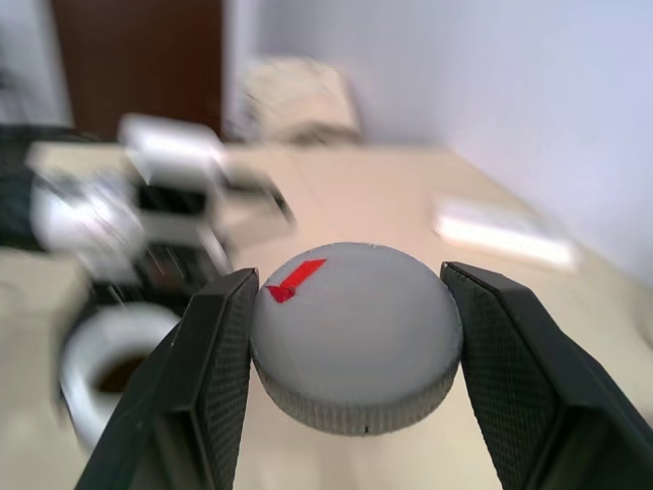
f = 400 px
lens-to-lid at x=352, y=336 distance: 3.4 in
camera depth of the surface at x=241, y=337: 3.2 in
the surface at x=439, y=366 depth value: 3.1 in
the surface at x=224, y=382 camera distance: 2.7 in
